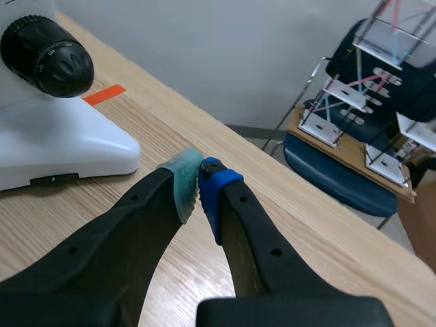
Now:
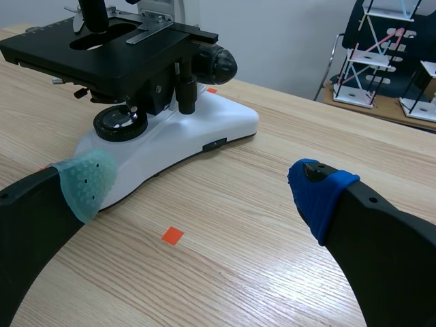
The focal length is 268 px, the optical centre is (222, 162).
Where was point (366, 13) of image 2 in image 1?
[355, 44]
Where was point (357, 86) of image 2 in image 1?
[326, 120]
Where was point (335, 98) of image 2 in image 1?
[300, 126]
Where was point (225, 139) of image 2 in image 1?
[75, 174]
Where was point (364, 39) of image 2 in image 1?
[347, 71]
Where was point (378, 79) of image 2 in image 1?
[352, 116]
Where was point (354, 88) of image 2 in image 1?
[324, 120]
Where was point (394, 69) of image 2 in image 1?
[371, 111]
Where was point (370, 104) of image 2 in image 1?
[334, 143]
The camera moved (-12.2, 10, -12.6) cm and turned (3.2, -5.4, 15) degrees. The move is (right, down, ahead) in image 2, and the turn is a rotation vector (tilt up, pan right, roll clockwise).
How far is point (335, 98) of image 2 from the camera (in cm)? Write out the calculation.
Match in image 1: (300, 126)
Lens distortion: small
Corrected for the turn = (300, 126) rotated by (-3.2, 5.4, -15) degrees = (317, 117)
Shift in y = 117 − 98 = 19 px
Pixels from centre = 117 − 162 = -45 px
Depth = (focal length × move down − pixels from centre × move ahead) ÷ shift = (268 × 10 − (-45) × (-12.6)) ÷ 19 = (2680 − 567) ÷ 19 = 2113 ÷ 19 = 111.2 cm
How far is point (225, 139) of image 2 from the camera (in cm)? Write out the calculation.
Match in image 1: (75, 174)
Lens distortion: small
Corrected for the turn = (75, 174) rotated by (-3.2, 5.4, -15) degrees = (115, 221)
Shift in x = 115 − 225 = -110 px
Pixels from centre = 115 − 222 = -107 px
Depth = (focal length × move right − pixels from centre × move ahead) ÷ shift = (268 × (-12.2) − (-107) × (-12.6)) ÷ (-110) = (-3269.6 − 1348.2) ÷ (-110) = -4617.8 ÷ (-110) = 42.0 cm
